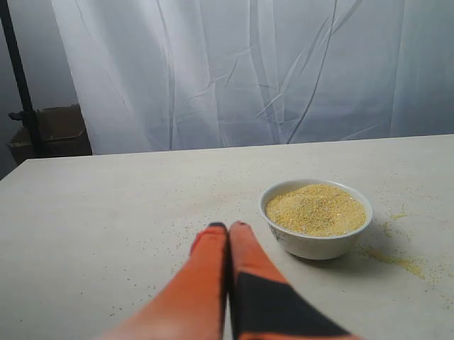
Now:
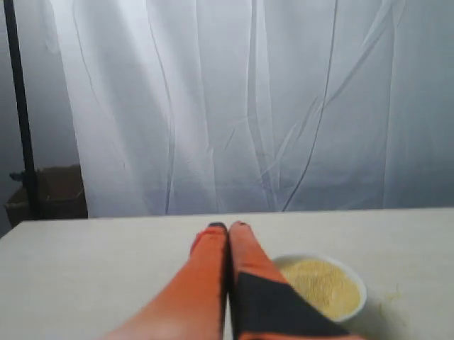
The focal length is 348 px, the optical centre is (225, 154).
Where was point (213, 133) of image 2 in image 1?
[215, 65]
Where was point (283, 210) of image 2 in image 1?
[288, 141]
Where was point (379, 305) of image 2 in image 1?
[385, 223]
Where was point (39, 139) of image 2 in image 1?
[35, 78]
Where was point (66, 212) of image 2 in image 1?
[70, 151]
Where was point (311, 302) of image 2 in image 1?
[316, 222]
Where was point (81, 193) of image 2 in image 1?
[83, 131]
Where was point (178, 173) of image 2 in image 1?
[180, 108]
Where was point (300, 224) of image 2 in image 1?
[305, 154]
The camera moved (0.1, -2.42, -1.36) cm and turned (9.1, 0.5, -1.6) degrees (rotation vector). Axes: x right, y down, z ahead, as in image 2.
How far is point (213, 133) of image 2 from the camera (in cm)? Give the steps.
In image 1: (215, 65)
Lens distortion: small
Without the rotation = (215, 65) rotated by (-9.1, -0.5, 1.6) degrees = (214, 122)
Disparity in y = 122 - 133 = -11 px
Pixels from centre = 122 - 154 = -32 px
Depth = (focal length · move down - pixels from centre · move ahead) / disparity = (348 · (-2.42) - (-32) · (-1.36)) / (-11) = (-842.16 - 43.52) / (-11) = -885.68 / (-11) = 80.5 cm
